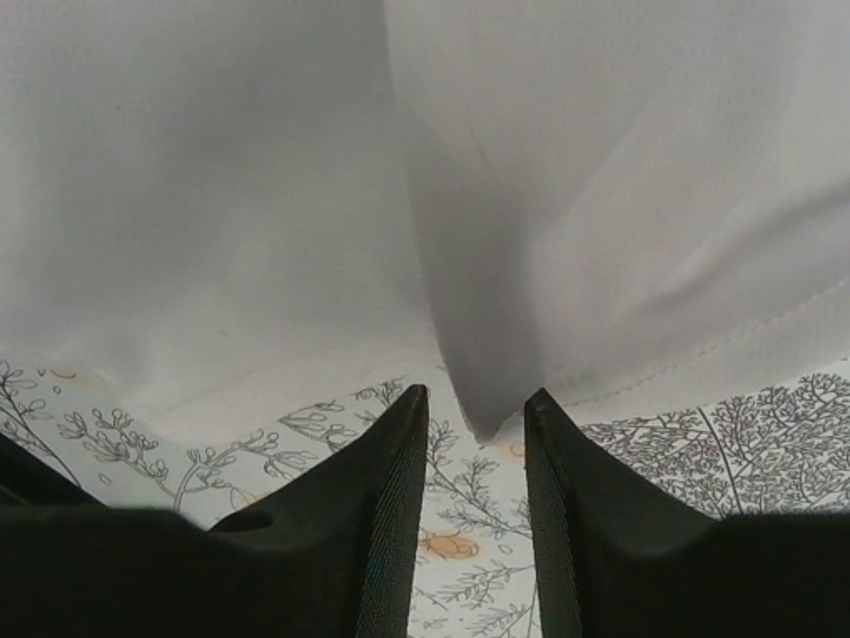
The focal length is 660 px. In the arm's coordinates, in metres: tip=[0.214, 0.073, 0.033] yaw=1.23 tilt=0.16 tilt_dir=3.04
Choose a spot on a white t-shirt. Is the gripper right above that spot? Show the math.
White t-shirt: pixel (496, 239)
Where the gripper would land: (478, 333)
Gap right in the image ≈ 0.005 m
Gap up in the image ≈ 0.028 m
Image right, in the arm's axes = (cos(yaw), sin(yaw)) = (cos(1.23), sin(1.23)) = (0.334, 0.942)
Image up, in the arm's axes = (-sin(yaw), cos(yaw)) = (-0.942, 0.334)
Move = gap right * image right + gap up * image up = 0.005 * (0.334, 0.942) + 0.028 * (-0.942, 0.334) = (-0.025, 0.014) m
Goal = tip + move = (0.214, 0.073) + (-0.025, 0.014) = (0.189, 0.087) m
Distance to move = sqrt((-0.025)^2 + 0.014^2) = 0.029 m
Lined up (within 0.02 m)? 0.029 >= 0.02, so no
